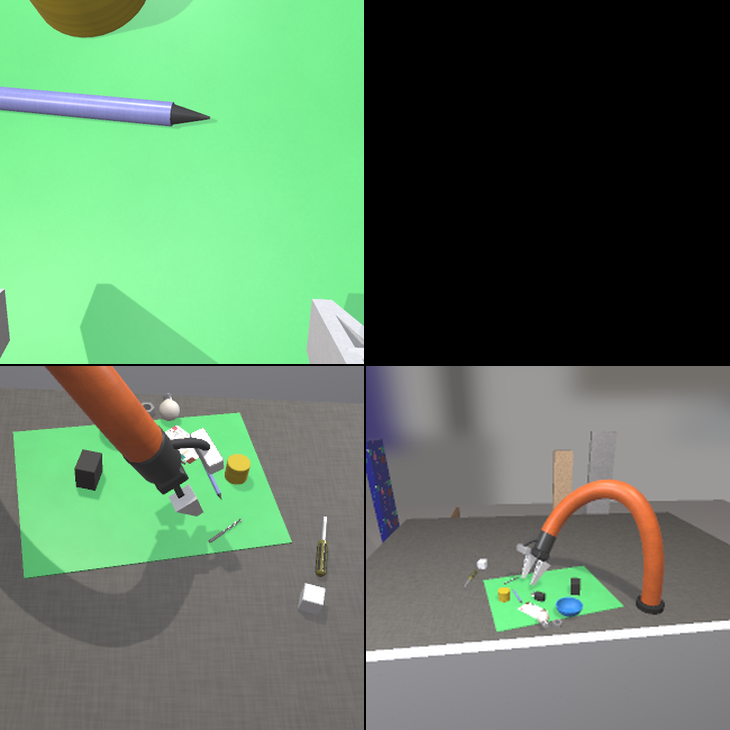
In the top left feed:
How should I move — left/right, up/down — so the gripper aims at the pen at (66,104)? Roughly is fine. left: 31 mm / up: 41 mm
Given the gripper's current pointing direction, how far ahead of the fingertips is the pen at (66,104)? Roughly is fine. 48 mm
